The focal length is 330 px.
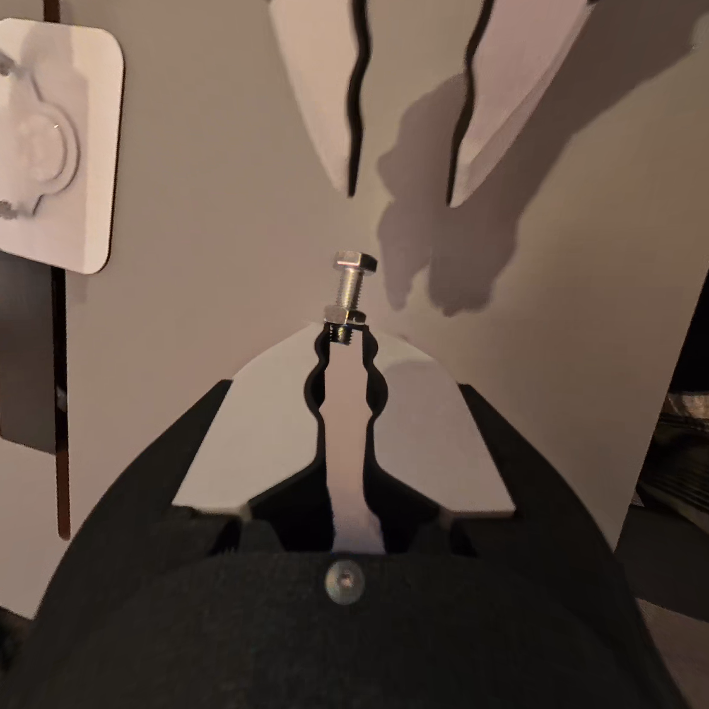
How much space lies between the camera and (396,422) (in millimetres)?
83

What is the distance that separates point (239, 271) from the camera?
318mm

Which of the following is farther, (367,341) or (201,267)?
(201,267)

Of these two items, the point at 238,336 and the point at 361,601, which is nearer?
the point at 361,601

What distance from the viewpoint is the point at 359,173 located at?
0.28m

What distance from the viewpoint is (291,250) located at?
0.30 metres

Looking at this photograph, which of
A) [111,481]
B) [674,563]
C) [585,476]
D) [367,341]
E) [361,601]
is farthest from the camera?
[111,481]

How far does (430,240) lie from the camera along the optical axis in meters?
0.28

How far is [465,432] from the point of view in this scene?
0.08m

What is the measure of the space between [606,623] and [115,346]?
0.44m

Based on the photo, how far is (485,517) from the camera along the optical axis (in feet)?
0.21

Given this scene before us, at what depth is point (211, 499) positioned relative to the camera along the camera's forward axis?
6.4 centimetres

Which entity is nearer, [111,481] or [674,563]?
[674,563]

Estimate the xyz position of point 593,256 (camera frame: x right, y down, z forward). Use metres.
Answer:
(0.179, -0.074, 0.254)

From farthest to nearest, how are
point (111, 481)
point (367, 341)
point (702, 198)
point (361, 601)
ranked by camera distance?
1. point (111, 481)
2. point (702, 198)
3. point (367, 341)
4. point (361, 601)

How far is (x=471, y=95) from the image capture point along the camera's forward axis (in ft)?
0.32

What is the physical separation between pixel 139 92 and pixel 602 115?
39.4 cm

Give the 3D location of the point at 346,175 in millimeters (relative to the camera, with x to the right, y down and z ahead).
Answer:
(-3, -63, 118)

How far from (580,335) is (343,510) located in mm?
263

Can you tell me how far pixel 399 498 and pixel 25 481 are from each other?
1.916ft

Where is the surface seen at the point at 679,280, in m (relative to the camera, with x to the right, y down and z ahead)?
(0.235, -0.054, 0.245)

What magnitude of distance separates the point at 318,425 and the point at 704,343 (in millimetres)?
361

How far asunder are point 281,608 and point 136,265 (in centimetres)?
38.7
